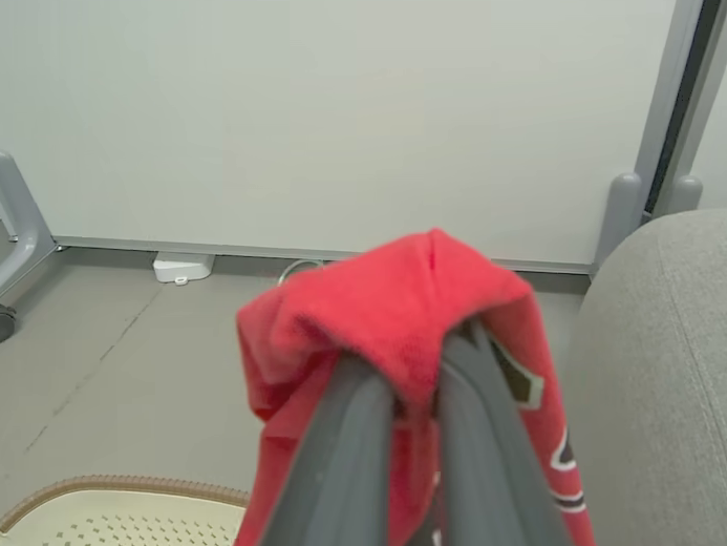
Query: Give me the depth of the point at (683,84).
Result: Approx. 58.0cm.
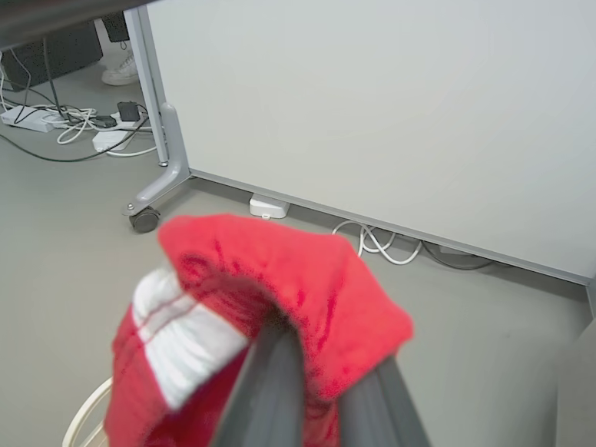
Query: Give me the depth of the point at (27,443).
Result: Approx. 53.6cm.
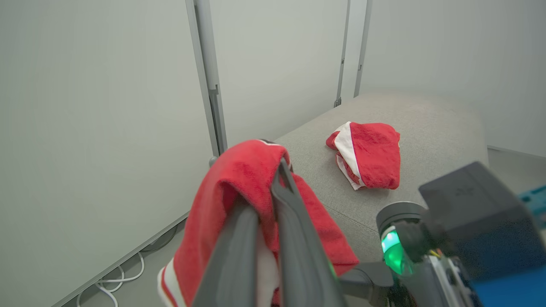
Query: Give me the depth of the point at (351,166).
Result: Approx. 40.4cm.
